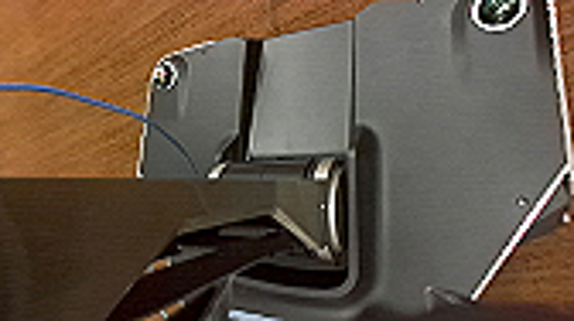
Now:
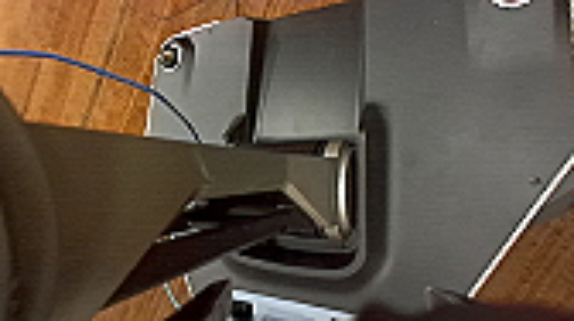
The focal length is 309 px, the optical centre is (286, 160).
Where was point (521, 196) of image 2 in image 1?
[509, 215]
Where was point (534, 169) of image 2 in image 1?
[521, 189]
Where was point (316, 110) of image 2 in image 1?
[308, 129]
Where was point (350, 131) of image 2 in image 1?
[340, 148]
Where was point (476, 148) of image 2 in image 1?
[465, 168]
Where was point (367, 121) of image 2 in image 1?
[356, 141]
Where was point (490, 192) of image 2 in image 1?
[479, 212]
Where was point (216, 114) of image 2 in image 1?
[210, 133]
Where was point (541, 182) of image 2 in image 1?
[528, 203]
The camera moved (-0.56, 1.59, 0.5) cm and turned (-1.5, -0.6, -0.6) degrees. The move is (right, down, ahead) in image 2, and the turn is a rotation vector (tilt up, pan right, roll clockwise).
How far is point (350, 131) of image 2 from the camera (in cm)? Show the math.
In image 1: (340, 148)
Lens distortion: small
With the camera's turn undone = (340, 148) rotated by (1.5, 0.6, 0.6) degrees = (344, 140)
Shift in y = 140 - 131 = 9 px, too small to triangulate
Depth by eye ≈ 43.8 cm
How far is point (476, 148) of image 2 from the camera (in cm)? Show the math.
In image 1: (465, 168)
Lens distortion: small
With the camera's turn undone = (465, 168) rotated by (1.5, 0.6, 0.6) degrees = (469, 162)
Shift in y = 162 - 148 = 14 px
Pixels from centre = 162 - 160 = 2 px
Depth = (focal length * move down - pixels from centre * move ahead) / shift = (309 * 1.59 - 2 * 0.5) / 14 = (491.31 - 1) / 14 = 490.31 / 14 = 35.0 cm
